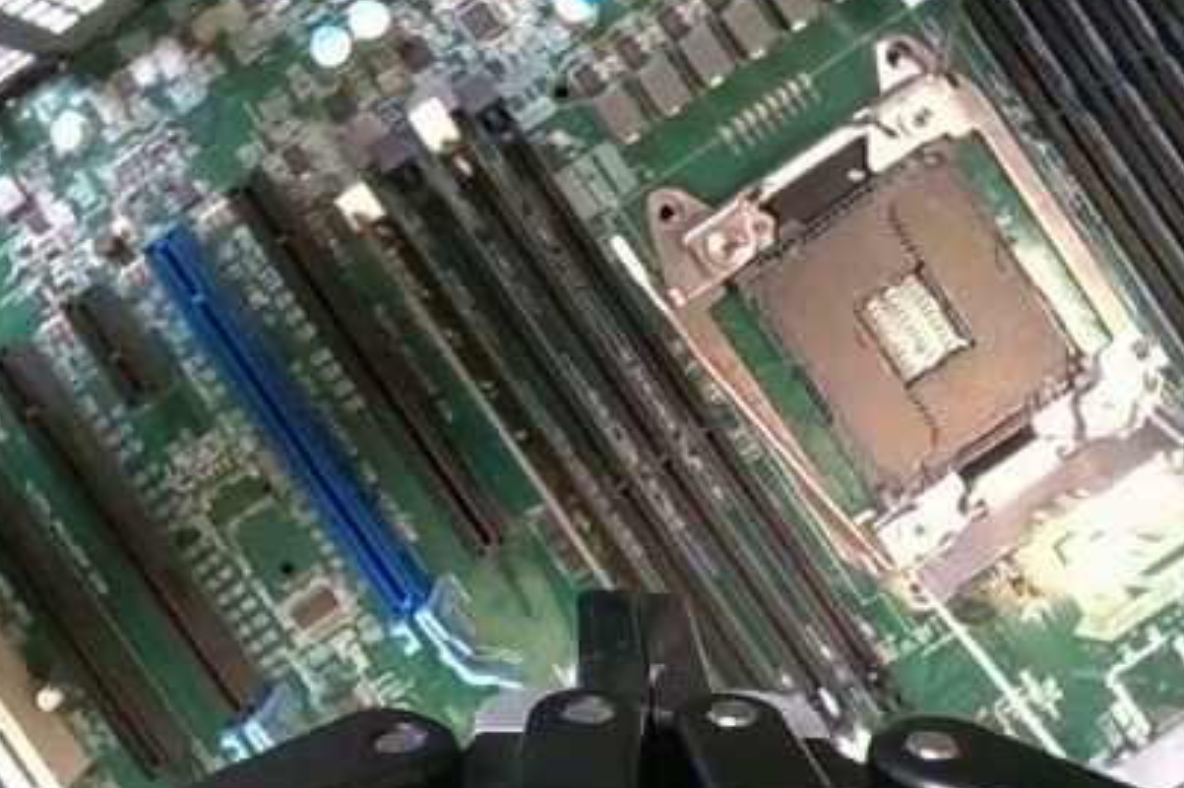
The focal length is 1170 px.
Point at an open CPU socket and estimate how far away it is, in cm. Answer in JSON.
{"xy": [916, 317], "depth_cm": 23.8}
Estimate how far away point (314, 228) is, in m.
0.24
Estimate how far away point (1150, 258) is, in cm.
23.3
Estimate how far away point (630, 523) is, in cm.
23.7
